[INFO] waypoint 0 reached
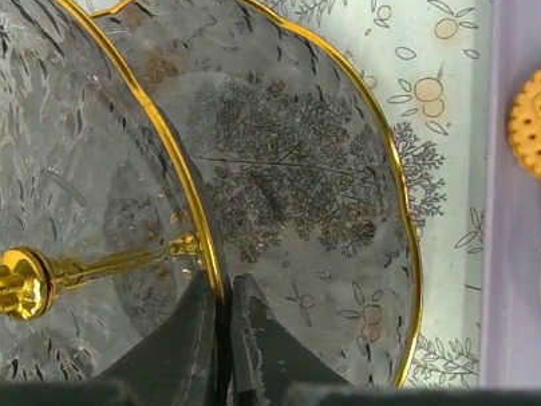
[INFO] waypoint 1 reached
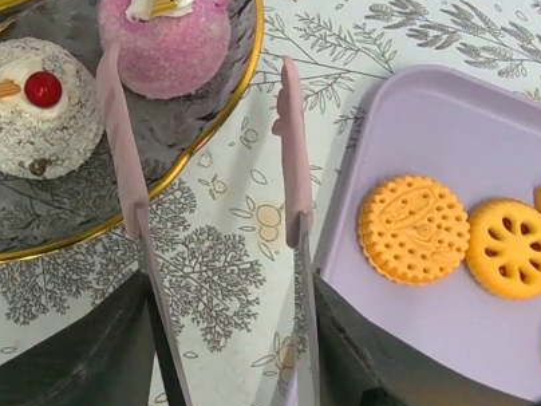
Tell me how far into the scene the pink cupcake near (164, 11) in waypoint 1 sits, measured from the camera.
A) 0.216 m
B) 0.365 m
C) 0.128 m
A
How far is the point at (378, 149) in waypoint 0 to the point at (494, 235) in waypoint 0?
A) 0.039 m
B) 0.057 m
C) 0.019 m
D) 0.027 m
B
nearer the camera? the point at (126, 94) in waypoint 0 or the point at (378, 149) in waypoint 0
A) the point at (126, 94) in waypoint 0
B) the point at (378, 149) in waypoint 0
A
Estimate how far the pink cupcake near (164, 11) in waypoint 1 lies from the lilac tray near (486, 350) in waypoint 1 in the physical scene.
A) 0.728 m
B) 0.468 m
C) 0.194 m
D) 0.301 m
C
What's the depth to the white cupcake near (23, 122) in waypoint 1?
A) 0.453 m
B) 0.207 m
B
